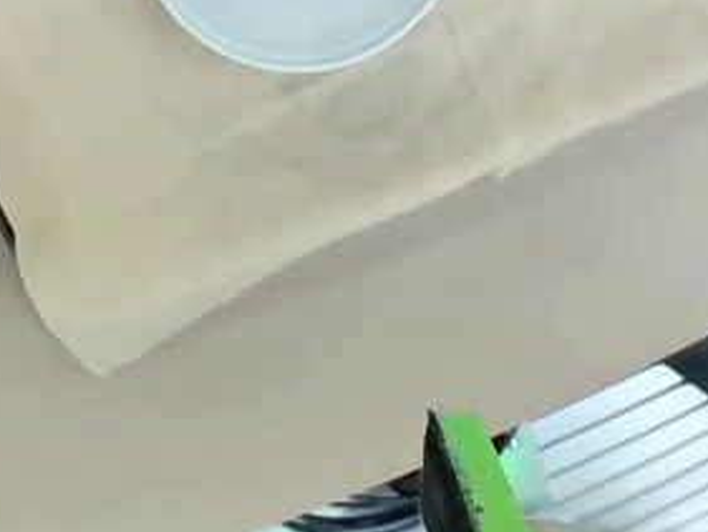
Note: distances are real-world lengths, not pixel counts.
Measured point to point, the spot at pixel (x=401, y=482) and the spot at pixel (x=54, y=147) are 0.350 m apart.
The camera is separated from the spot at pixel (x=454, y=258) by 0.420 m.
Along the camera's viewing axis, the spot at pixel (x=59, y=139) is 0.353 m out.
In the comparison between the spot at pixel (x=507, y=437) and the spot at pixel (x=54, y=147), the closer to the camera is the spot at pixel (x=54, y=147).
From where the picture was taken, the spot at pixel (x=54, y=281) is about 0.364 m away.
The spot at pixel (x=401, y=482) and the spot at pixel (x=686, y=187) differ in depth, and the closer of them is the spot at pixel (x=686, y=187).
